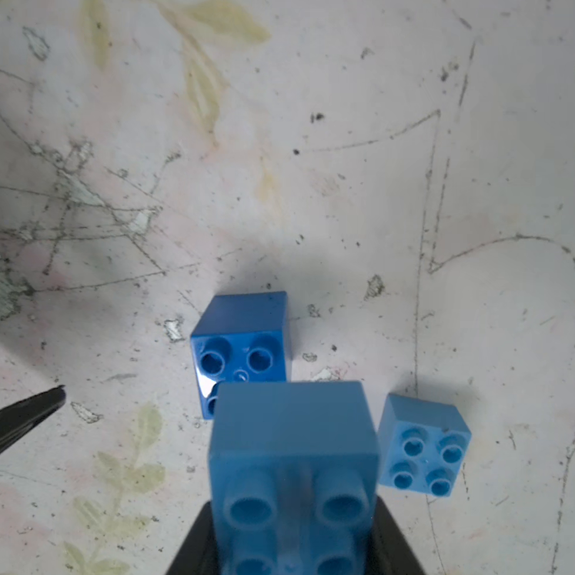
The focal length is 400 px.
Input: After going 39 millimetres forward, am I still short of the small light blue brick at (422,433)? (Y/N)
Output: Y
Input: Before grasping the small light blue brick at (422,433), does the gripper need to go left? (Y/N)
Output: N
